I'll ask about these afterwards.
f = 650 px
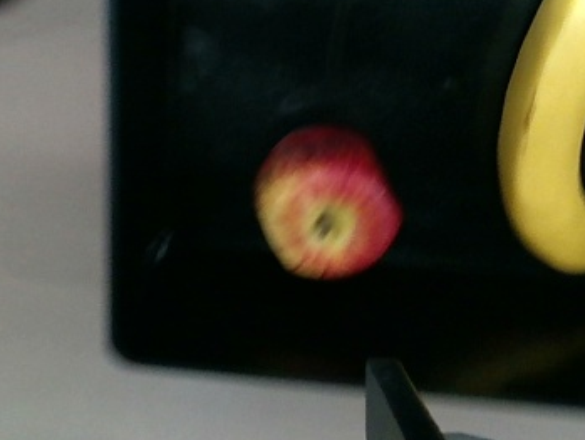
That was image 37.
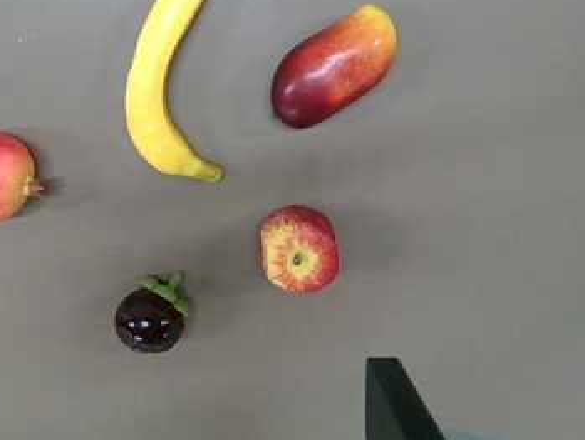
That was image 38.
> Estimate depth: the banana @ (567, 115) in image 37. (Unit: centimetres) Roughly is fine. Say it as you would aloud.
thirty-one centimetres
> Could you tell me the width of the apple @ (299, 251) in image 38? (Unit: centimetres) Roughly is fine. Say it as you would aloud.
six centimetres
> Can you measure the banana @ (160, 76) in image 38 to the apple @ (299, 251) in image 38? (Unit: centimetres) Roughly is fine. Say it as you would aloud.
eighteen centimetres
